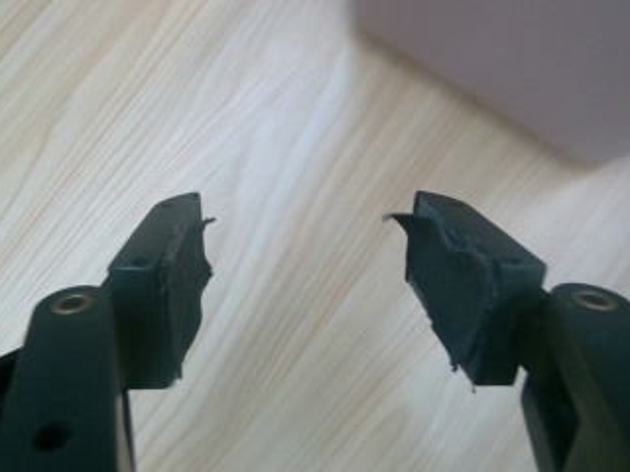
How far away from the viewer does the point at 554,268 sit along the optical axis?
0.195 meters

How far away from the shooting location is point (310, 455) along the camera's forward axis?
0.600ft

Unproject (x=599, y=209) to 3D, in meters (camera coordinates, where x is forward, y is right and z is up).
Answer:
(0.199, 0.125, 0.012)

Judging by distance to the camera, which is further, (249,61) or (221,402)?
(249,61)

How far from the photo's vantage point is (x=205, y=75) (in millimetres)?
221

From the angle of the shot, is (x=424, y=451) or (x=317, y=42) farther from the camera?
(x=317, y=42)

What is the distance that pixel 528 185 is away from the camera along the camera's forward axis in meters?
0.203

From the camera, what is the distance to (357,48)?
0.220 metres

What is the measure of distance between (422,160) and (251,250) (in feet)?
0.300

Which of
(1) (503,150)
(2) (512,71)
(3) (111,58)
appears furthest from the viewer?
(3) (111,58)

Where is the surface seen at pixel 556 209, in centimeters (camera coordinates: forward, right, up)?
(20.0, 10.7, 1.2)

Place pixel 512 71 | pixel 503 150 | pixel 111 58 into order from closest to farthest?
pixel 512 71 < pixel 503 150 < pixel 111 58

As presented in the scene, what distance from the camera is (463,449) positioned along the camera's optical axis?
0.594ft

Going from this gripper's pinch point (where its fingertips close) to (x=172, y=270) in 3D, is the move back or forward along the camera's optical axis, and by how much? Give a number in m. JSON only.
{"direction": "back", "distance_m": 0.027}

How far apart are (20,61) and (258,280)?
0.188 metres

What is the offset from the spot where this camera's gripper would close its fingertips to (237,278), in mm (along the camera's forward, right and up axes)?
(91, -32, -24)

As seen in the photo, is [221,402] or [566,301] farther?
[221,402]

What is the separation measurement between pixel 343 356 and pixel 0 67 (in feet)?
0.810

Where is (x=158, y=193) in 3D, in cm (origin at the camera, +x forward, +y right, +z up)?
(20.9, -7.9, 2.1)

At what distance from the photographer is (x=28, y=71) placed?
0.746ft

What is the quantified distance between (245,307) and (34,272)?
4.33 inches

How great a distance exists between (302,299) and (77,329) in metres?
0.135

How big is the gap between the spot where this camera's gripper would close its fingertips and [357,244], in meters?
0.095

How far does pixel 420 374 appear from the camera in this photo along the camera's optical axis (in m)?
0.188

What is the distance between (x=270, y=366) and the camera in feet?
0.624

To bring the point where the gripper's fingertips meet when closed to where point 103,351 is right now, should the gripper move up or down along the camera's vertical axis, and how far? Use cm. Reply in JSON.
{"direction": "down", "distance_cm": 2.2}

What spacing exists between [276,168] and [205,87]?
0.196 feet
